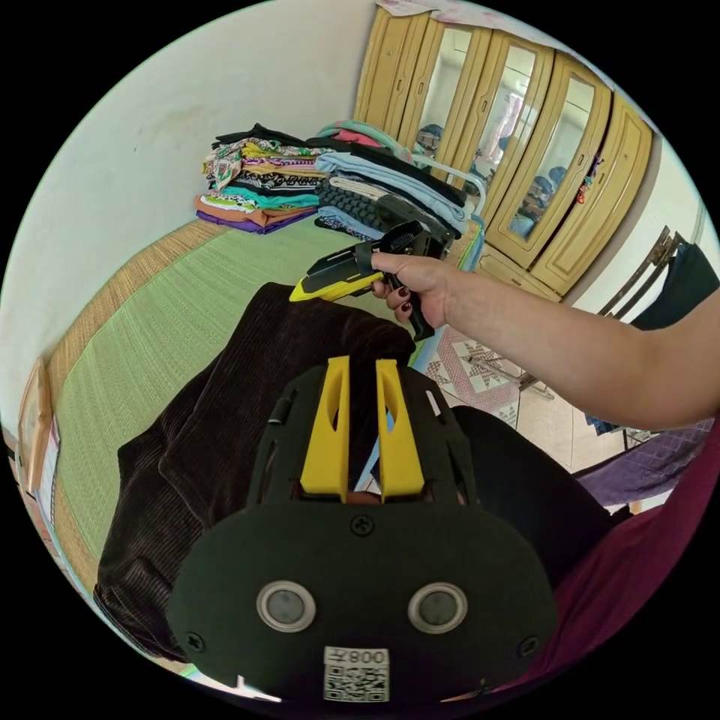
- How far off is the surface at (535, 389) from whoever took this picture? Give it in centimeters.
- The camera is 129.7 cm from the surface at (535, 389).
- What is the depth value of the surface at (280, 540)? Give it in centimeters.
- I'd say 4.2 cm.
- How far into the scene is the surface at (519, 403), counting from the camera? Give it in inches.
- Approximately 48.6 in.
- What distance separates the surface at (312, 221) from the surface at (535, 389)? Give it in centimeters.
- Roughly 180.4 cm.
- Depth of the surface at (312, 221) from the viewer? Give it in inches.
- It's roughly 29.1 in from the lens.
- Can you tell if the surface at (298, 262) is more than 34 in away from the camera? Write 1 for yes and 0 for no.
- 0
